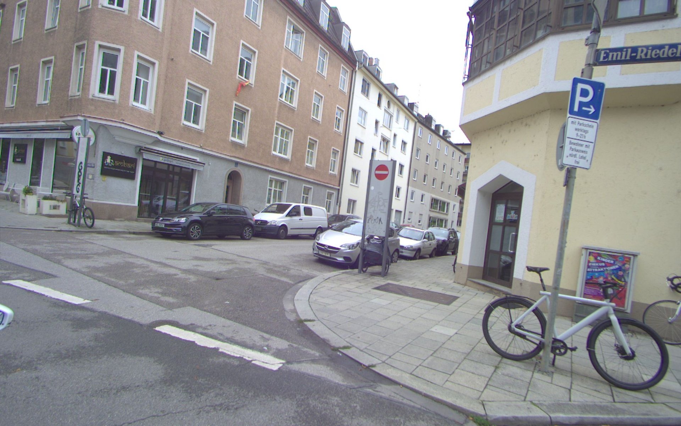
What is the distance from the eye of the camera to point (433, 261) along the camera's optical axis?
15.0 m

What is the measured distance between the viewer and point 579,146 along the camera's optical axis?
12.7ft

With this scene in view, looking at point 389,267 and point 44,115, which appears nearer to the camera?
point 389,267

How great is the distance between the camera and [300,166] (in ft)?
83.4

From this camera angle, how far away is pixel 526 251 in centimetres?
715

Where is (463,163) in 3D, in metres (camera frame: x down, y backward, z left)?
(-9.89, -61.41, -21.21)

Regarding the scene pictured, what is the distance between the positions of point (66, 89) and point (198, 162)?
19.8 ft

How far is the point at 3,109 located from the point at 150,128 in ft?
35.1

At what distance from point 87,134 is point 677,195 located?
15.7m

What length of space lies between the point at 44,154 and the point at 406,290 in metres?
18.1

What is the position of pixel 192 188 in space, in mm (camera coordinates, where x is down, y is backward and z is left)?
(-1707, -18075, 7712)

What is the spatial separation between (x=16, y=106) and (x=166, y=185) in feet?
30.1

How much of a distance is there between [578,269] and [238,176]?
18133 millimetres

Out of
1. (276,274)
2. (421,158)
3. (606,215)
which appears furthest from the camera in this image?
(421,158)

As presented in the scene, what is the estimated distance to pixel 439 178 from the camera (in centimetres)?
5344

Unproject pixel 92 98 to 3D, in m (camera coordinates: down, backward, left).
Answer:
(-4.73, -13.88, 9.89)

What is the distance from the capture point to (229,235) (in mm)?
14176

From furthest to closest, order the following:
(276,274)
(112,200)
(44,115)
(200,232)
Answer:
(44,115) > (112,200) > (200,232) > (276,274)

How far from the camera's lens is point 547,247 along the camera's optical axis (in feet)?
22.3

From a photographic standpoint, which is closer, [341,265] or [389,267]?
[389,267]

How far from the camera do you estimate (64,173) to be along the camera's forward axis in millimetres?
16102

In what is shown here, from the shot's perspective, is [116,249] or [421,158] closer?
[116,249]

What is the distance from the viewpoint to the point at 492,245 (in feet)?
29.1
